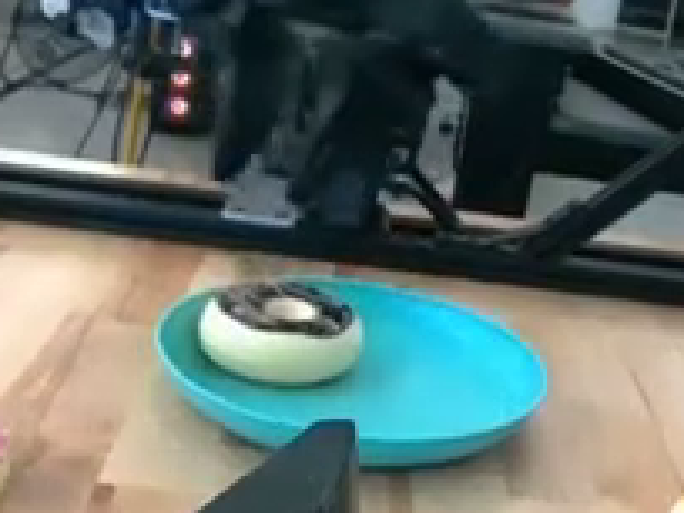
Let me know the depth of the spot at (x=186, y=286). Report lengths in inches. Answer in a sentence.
Looking through the camera, the spot at (x=186, y=286) is about 24.7 inches away.
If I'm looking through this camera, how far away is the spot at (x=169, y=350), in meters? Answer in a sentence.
In this image, the depth of the spot at (x=169, y=350) is roughly 0.498 meters.
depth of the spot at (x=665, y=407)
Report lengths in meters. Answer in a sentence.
The spot at (x=665, y=407) appears at a camera distance of 0.551 meters.
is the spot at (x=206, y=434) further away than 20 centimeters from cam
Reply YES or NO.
YES.
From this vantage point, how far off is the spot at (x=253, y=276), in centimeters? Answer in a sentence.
The estimated depth of the spot at (x=253, y=276) from the camera is 65.6 centimeters.
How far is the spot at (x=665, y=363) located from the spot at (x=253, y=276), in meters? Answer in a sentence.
As the crow flies, the spot at (x=665, y=363) to the spot at (x=253, y=276) is 0.246 meters.
